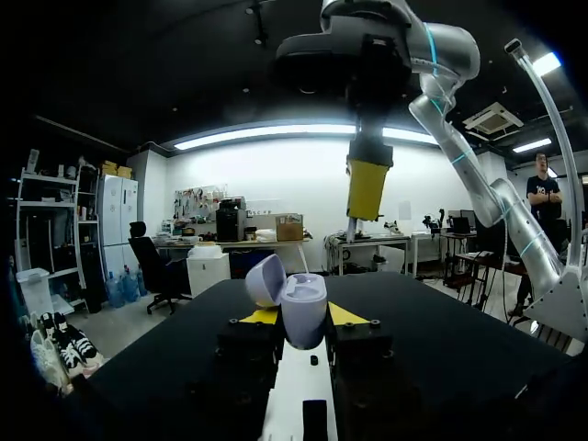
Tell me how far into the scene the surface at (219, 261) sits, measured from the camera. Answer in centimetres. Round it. 201
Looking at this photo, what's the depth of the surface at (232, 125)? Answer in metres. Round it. 2.68
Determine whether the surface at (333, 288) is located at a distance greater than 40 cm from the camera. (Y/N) Y
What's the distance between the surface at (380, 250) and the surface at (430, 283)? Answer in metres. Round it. 1.02
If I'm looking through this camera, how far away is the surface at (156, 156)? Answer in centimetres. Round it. 275
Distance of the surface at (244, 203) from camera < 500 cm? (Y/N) Y
